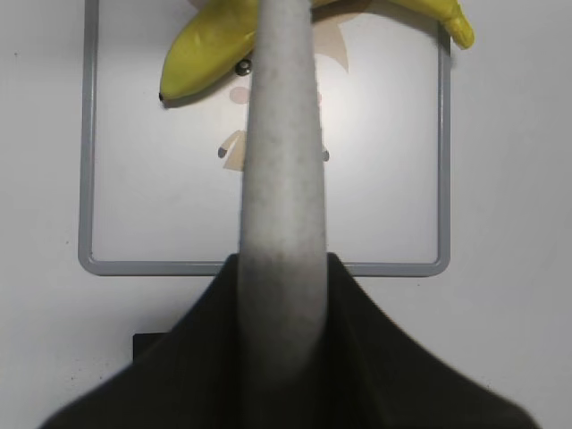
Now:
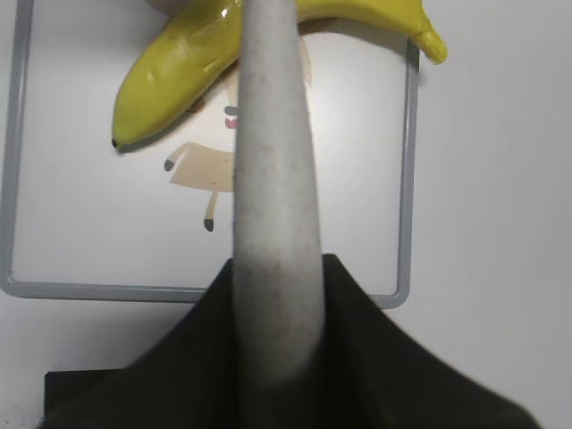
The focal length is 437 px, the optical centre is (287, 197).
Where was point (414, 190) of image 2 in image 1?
[450, 165]
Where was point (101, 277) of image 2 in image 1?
[168, 254]
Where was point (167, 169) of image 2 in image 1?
[221, 156]
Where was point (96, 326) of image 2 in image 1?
[165, 298]
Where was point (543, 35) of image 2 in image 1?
out of view
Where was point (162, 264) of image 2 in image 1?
[220, 241]
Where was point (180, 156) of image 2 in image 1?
[231, 144]
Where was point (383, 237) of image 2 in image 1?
[422, 210]
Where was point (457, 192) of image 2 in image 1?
[492, 165]
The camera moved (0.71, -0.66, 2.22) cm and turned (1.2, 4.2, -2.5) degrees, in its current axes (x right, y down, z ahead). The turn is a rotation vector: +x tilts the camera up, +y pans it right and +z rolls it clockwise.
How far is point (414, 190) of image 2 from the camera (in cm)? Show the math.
Same point in image 1: (450, 165)
Lens distortion: small
Without the rotation = (450, 165) rotated by (-1.2, -4.2, 2.5) degrees = (415, 181)
Shift in y = 181 - 190 = -9 px, too small to triangulate
Depth ≈ 26.4 cm
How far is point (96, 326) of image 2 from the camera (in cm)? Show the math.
Same point in image 1: (165, 298)
Lens distortion: small
Without the rotation = (165, 298) rotated by (-1.2, -4.2, 2.5) degrees = (124, 304)
Shift in x = 124 - 96 = 28 px
Pixels from centre = 124 - 287 = -163 px
Depth = (focal length × move right - pixels from centre × move ahead) / shift = (437 × 0.71 - (-163) × 2.22) / 28 = (310.27 - (-361.86)) / 28 = 672.13 / 28 = 24.0 cm
